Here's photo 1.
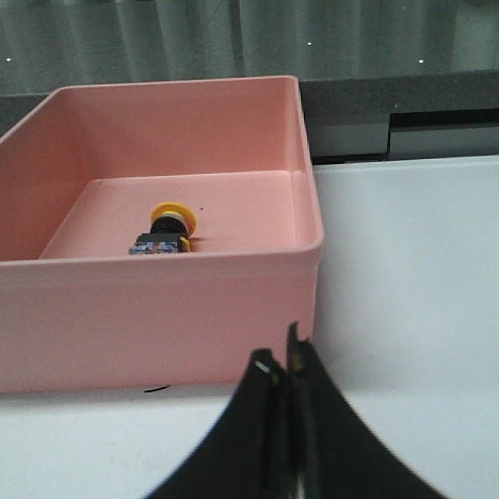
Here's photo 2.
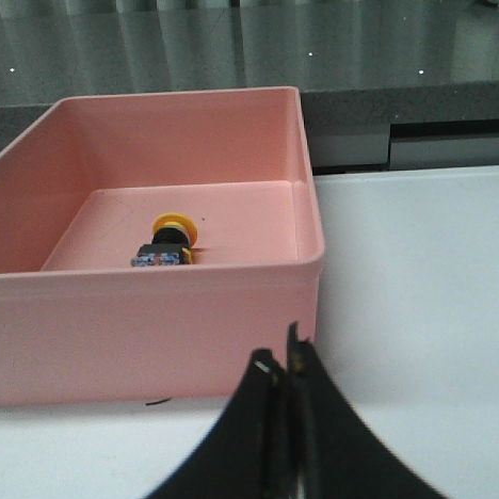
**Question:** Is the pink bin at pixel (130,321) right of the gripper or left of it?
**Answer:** left

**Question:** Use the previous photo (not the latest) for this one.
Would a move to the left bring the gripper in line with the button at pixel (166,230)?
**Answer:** yes

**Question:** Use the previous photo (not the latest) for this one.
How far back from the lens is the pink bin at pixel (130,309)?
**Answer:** I'd say 0.281 m.

